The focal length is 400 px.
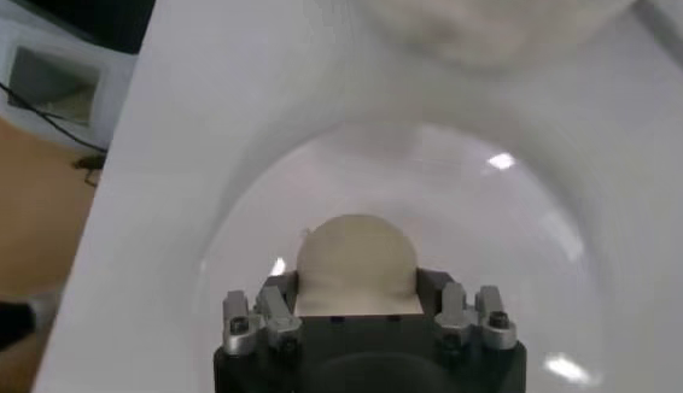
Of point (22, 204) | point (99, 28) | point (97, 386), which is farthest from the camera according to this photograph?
point (22, 204)

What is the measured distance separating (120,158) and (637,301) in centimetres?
46.4

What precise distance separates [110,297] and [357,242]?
222mm

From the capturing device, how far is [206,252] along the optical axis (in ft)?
1.021

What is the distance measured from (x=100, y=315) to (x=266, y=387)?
10.40 inches

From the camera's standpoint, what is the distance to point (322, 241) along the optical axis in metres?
0.233

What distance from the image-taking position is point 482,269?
33.9 centimetres

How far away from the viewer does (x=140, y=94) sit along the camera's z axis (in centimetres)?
33.3

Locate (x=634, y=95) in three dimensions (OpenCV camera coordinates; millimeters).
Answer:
(269, -92, 358)

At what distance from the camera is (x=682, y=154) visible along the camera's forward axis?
0.358 m

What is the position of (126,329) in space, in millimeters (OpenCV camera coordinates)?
(-172, 107, 323)

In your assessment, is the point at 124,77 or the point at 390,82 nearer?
the point at 390,82

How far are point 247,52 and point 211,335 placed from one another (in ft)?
0.766

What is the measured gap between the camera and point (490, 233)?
33.9 centimetres

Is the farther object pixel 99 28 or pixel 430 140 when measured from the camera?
pixel 99 28

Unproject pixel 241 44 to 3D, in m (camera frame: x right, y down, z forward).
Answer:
(-0.084, -0.129, 0.339)

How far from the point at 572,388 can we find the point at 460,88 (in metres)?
0.277

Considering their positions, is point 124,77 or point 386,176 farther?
point 124,77

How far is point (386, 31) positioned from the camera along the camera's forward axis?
1.137 ft

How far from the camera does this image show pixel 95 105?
0.851m

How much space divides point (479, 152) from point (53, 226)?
3.750ft

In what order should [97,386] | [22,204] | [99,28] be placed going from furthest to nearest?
[22,204]
[99,28]
[97,386]

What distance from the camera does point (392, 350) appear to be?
0.456 ft
